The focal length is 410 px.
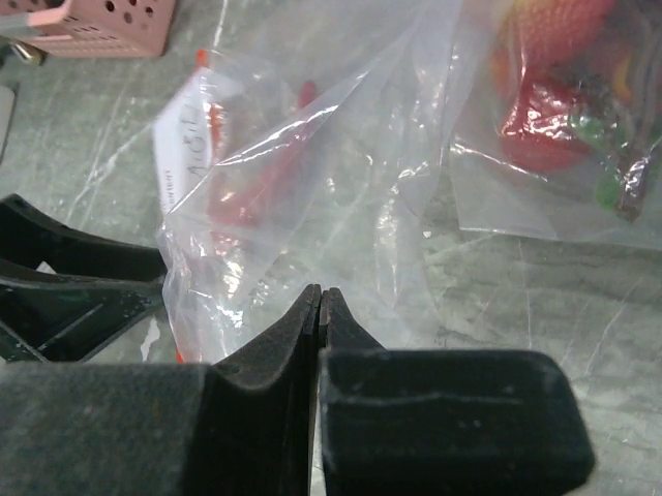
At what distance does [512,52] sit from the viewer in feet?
0.461

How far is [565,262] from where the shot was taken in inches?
7.42

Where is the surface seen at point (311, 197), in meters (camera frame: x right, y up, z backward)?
(-0.017, 0.029, -0.252)

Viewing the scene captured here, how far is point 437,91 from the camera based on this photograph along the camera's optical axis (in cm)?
22.6

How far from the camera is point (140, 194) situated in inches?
14.16

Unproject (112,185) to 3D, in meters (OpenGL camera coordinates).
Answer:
(-0.215, 0.057, -0.384)

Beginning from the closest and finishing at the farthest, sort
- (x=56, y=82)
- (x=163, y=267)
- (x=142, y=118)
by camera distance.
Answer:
(x=163, y=267) < (x=142, y=118) < (x=56, y=82)

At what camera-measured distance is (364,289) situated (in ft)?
0.771

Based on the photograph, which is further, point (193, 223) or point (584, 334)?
point (193, 223)

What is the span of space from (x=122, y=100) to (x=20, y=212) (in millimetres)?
163

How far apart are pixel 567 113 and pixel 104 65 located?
0.449 m

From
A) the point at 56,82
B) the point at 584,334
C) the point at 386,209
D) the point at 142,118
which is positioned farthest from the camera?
the point at 56,82

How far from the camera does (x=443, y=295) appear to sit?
215 millimetres

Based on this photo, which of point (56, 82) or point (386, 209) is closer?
point (386, 209)

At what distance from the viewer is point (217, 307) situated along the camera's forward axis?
0.246m

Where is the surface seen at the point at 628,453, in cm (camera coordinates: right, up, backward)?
(12.1, -8.7, -16.8)

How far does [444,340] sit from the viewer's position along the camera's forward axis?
0.212 meters

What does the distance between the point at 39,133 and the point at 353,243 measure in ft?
1.470

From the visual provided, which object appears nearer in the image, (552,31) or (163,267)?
(552,31)

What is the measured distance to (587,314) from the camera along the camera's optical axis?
0.595ft

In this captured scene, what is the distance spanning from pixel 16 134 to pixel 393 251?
0.537m

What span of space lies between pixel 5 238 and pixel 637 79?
0.359 meters

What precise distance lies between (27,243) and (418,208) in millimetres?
271
